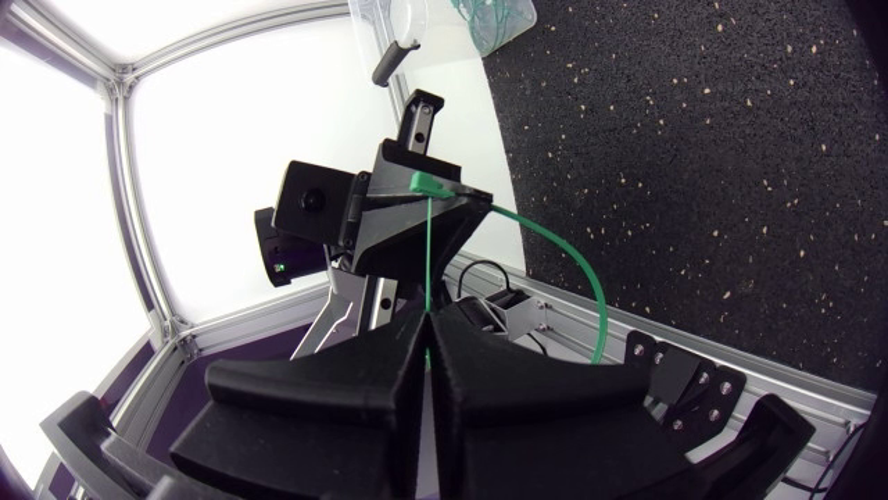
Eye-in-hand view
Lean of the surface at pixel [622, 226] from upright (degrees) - 90 deg
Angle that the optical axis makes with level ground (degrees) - 19 deg
